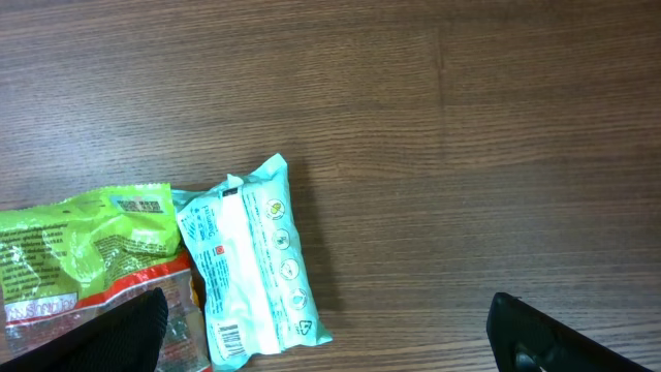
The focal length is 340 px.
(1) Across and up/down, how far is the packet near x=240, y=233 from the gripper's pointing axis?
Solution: Left: 54mm, down: 42mm.
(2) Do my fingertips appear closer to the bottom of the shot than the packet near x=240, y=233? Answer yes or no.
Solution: Yes.
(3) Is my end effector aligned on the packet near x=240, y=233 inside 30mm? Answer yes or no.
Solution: No.
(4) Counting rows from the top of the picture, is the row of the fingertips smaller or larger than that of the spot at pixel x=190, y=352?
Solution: Smaller.
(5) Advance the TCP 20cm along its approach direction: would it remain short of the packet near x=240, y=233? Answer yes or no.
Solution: No.
